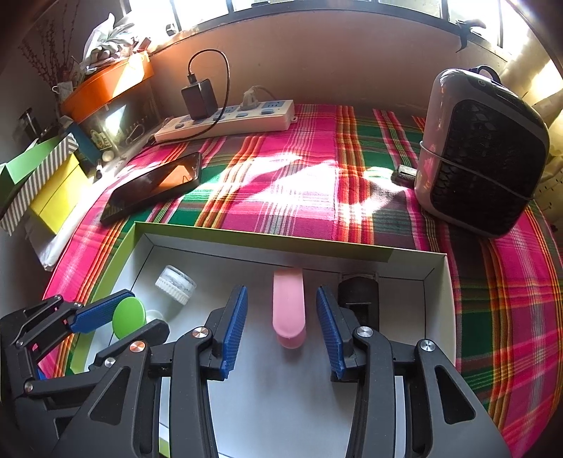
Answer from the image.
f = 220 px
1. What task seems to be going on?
Picking up a pink object from a box.
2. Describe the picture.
A black and blue gripper reaches into a shallow box holding a pink object, a small clear container and a black item, on a table with a bright plaid cloth, with a phone, a power strip and a dark speaker-like device behind it.
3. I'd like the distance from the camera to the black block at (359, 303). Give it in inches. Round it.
Measured from the camera, the black block at (359, 303) is 4 inches away.
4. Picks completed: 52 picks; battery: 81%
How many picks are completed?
52 picks are completed.
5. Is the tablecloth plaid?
Yes, it's plaid.
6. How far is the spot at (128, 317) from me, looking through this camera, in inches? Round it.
The z-distance from the camera to the spot at (128, 317) is 4 inches.
